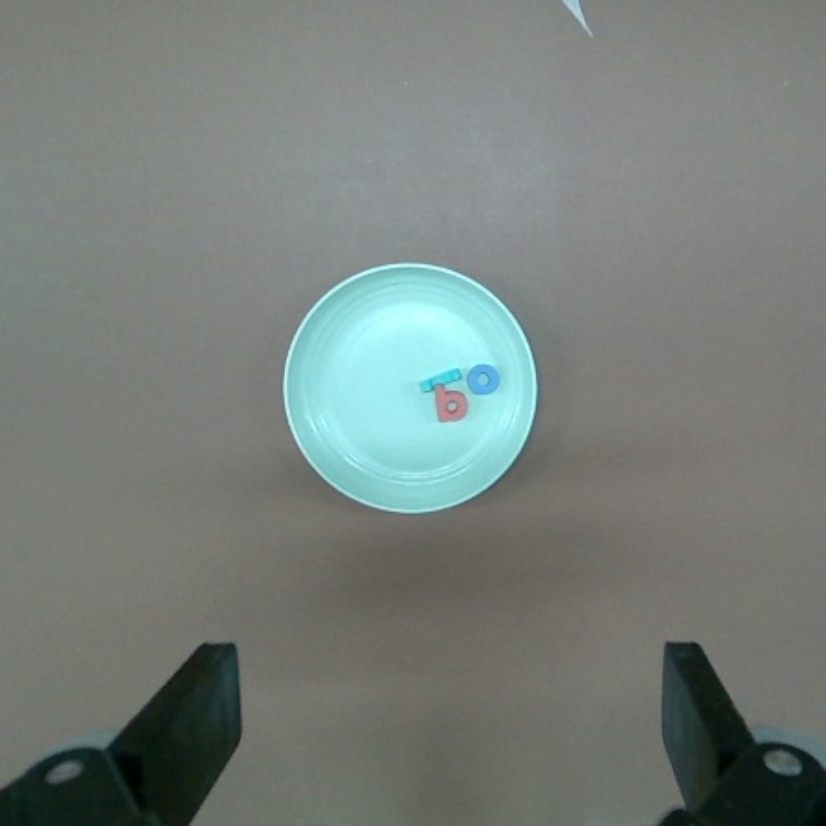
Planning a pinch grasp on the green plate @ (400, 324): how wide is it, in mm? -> 196 mm.
